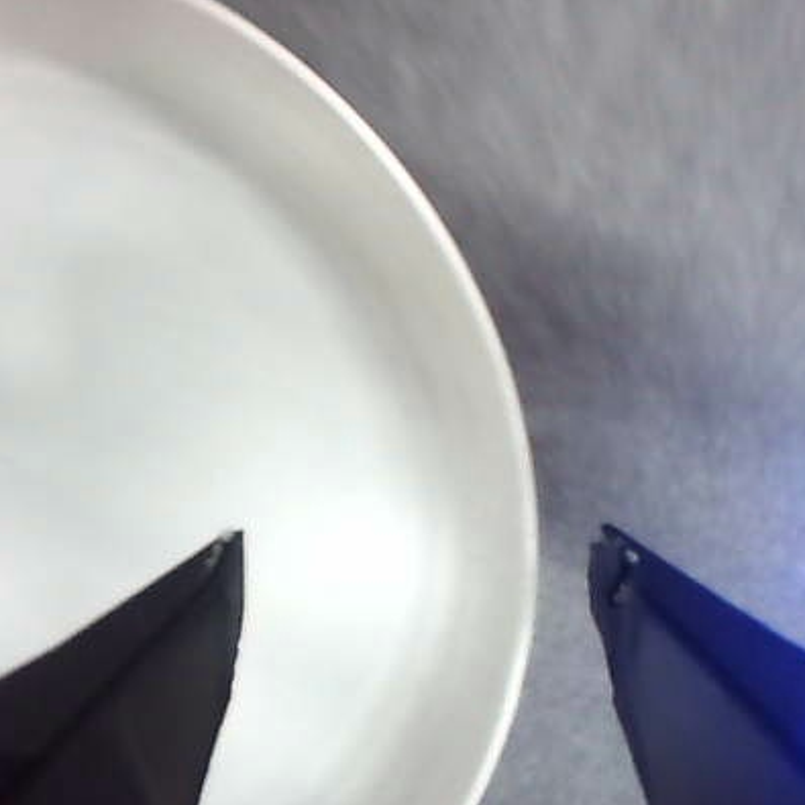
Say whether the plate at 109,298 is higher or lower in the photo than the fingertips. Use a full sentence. The plate at 109,298 is higher in the photo.
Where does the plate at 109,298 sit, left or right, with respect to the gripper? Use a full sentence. To line up with the plate at 109,298, the gripper must shift left.
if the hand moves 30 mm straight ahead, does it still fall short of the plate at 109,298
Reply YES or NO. YES
